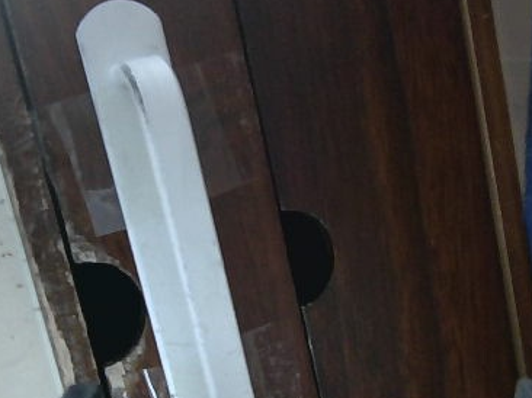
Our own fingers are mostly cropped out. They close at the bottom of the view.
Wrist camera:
In this image, how far are the gripper's fingertips from the white handle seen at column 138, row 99?
Answer: 101 millimetres
